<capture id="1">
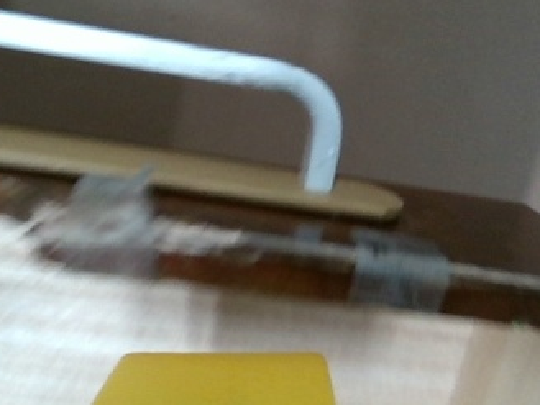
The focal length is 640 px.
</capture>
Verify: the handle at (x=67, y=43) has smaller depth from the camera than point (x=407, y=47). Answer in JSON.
{"estimate": true}
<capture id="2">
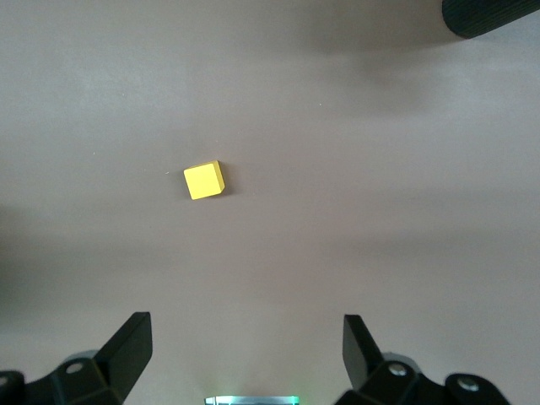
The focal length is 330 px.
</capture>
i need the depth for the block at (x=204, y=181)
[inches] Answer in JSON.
{"estimate_in": 20.2}
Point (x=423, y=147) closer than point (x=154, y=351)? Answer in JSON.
{"estimate": true}
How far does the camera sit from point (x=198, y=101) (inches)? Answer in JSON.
{"estimate_in": 21.1}
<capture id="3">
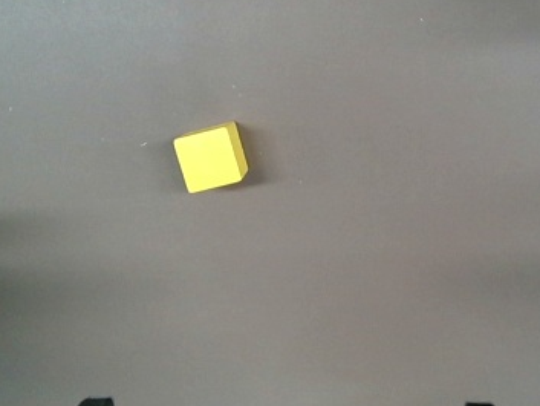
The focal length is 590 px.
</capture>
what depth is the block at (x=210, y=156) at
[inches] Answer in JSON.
{"estimate_in": 20.6}
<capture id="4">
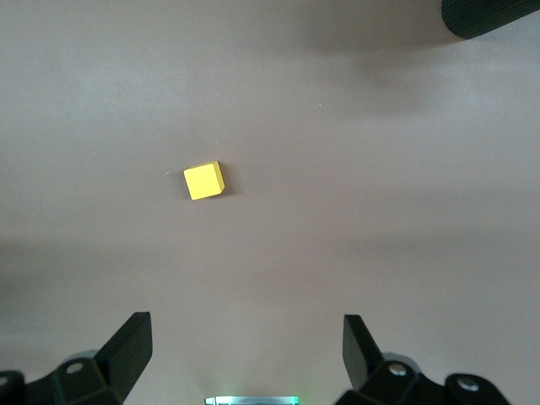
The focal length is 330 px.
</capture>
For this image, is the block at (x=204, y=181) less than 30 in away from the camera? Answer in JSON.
{"estimate": true}
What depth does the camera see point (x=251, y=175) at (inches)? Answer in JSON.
{"estimate_in": 22.2}
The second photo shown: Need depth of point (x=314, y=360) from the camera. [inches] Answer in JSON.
{"estimate_in": 25.6}
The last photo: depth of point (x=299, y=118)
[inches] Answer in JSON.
{"estimate_in": 21.2}
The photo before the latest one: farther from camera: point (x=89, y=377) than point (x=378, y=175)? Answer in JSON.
{"estimate": true}
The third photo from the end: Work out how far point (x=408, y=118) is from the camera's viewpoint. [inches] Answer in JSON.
{"estimate_in": 21.0}
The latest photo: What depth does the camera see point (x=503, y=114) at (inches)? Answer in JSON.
{"estimate_in": 20.9}
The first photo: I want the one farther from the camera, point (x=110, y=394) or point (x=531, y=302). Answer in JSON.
{"estimate": "point (x=531, y=302)"}
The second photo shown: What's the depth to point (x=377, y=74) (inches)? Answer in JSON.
{"estimate_in": 20.4}
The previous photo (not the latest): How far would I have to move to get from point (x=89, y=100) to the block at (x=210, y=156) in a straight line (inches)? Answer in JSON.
{"estimate_in": 5.6}
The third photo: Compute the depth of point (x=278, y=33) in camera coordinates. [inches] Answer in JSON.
{"estimate_in": 21.2}
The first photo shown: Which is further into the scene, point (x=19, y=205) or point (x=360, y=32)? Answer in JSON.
{"estimate": "point (x=360, y=32)"}
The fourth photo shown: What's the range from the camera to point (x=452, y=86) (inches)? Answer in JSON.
{"estimate_in": 20.5}
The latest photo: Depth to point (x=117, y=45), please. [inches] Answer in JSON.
{"estimate_in": 20.4}
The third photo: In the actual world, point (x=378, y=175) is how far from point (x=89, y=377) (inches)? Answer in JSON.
{"estimate_in": 14.7}
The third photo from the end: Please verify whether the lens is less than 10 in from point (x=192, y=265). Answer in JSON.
{"estimate": false}
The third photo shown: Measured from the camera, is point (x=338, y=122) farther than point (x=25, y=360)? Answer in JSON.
{"estimate": false}
